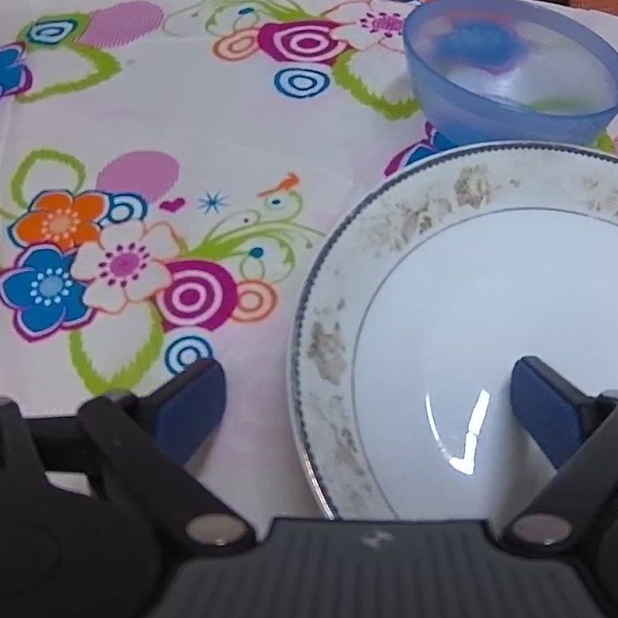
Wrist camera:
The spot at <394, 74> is 0 millimetres above the tabletop.
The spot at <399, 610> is 89 millimetres above the tabletop.
